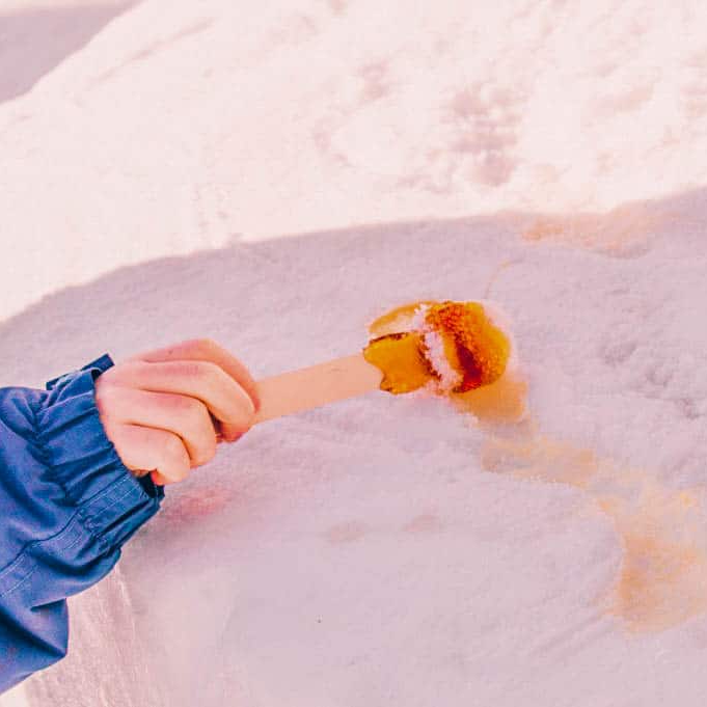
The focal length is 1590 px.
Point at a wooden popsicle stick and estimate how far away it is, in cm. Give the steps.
Location: (315, 386)
Edges: (259, 402), (382, 371)
Size in the image = √((382 - 259)² + (402 - 371)²) = 127 px
Actual size ≈ 5.9 cm
Depth = focal length × actual size / size in the image = 1590 × 5.9 / 127 = 73.9 cm
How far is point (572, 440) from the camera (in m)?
0.75
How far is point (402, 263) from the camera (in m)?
0.90
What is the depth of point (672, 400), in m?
0.77
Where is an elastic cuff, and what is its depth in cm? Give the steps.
Location: (90, 457)
Edges: (55, 379), (127, 536)
Size in the image = √((127 - 55)² + (536 - 379)²) = 173 px
Actual size ≈ 7.7 cm
Depth = focal length × actual size / size in the image = 1590 × 7.7 / 173 = 70.8 cm
